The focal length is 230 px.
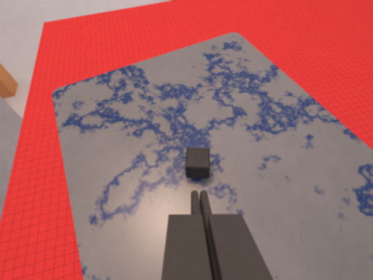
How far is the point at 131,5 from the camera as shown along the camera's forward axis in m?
2.272

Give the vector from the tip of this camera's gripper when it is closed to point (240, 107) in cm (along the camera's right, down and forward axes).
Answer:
(8.3, -9.4, 24.0)

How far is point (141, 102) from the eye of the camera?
15.60 inches

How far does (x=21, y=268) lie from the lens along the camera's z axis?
0.841 ft

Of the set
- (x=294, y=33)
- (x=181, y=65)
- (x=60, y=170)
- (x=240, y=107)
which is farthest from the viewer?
(x=294, y=33)

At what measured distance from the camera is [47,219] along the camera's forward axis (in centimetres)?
28.7

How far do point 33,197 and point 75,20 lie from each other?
47.2 centimetres

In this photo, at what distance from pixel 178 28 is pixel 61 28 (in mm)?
292

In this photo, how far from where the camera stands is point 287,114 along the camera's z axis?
0.365m

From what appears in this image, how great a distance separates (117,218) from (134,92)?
0.742 ft

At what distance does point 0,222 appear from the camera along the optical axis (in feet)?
0.944

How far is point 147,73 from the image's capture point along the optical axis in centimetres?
44.1

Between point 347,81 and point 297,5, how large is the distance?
28.2 centimetres

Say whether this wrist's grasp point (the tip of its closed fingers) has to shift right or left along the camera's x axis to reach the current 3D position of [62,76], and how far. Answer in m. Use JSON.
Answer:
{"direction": "left", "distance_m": 0.255}

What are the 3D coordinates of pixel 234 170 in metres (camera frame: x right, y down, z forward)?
(0.066, 0.043, 0.312)

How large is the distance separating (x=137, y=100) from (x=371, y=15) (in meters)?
0.572

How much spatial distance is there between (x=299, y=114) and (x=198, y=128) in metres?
0.165

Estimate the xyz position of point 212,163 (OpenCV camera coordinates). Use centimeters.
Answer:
(3.8, 3.3, 32.1)

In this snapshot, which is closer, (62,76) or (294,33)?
(62,76)

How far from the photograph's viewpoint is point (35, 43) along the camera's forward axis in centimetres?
195.8

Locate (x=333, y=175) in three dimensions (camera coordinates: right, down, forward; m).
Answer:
(0.196, 0.047, 0.301)

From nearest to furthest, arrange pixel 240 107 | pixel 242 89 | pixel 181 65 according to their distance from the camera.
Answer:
pixel 240 107 < pixel 242 89 < pixel 181 65

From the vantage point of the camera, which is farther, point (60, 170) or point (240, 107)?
point (240, 107)

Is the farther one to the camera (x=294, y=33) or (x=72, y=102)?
(x=294, y=33)

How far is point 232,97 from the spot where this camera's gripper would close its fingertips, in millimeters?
288

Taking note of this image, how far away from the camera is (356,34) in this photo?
1.580 ft
